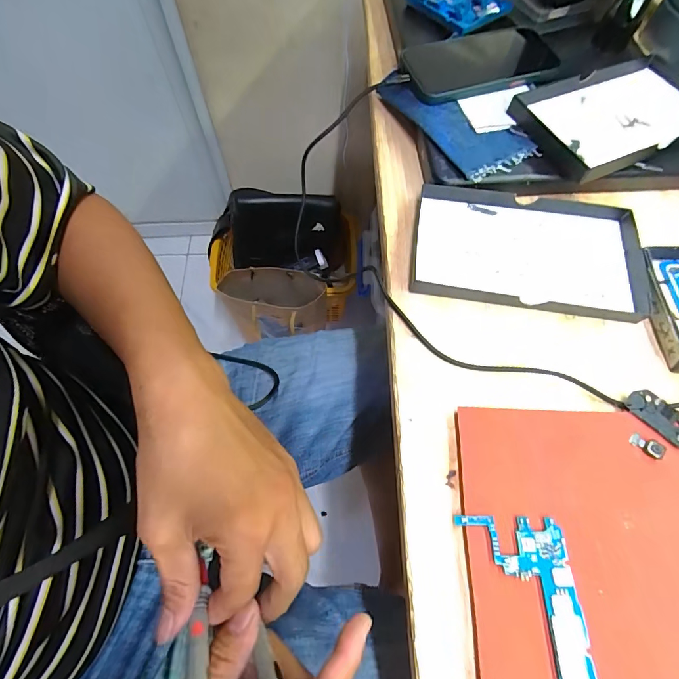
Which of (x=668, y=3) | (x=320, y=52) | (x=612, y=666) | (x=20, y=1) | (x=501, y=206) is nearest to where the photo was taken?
(x=612, y=666)

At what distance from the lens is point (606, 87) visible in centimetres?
37.2

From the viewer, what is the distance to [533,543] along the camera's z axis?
22.3 centimetres

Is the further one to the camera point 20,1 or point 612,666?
point 20,1

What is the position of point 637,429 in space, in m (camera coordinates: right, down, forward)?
(0.195, 0.059, 0.254)

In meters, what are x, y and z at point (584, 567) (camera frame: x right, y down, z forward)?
(0.138, 0.129, 0.219)

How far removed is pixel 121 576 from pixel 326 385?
264mm

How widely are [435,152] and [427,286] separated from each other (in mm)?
138

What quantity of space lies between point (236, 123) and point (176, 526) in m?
0.971

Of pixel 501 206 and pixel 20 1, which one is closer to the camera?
pixel 501 206

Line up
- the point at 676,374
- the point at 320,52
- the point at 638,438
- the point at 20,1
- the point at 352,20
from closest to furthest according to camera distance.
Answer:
the point at 638,438
the point at 676,374
the point at 352,20
the point at 320,52
the point at 20,1

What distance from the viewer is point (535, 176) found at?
33.3cm

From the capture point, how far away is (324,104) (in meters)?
0.785

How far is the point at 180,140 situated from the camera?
3.378 ft

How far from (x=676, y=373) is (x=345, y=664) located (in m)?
0.289

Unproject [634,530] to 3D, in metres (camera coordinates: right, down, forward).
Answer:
(0.175, 0.113, 0.229)

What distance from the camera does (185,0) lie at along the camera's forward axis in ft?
2.306

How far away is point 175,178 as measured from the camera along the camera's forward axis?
3.663 ft

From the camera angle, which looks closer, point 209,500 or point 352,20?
point 209,500

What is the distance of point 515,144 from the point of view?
1.124 feet

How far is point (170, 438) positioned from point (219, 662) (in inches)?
4.45

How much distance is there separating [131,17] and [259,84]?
30.8cm

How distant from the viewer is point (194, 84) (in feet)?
2.865
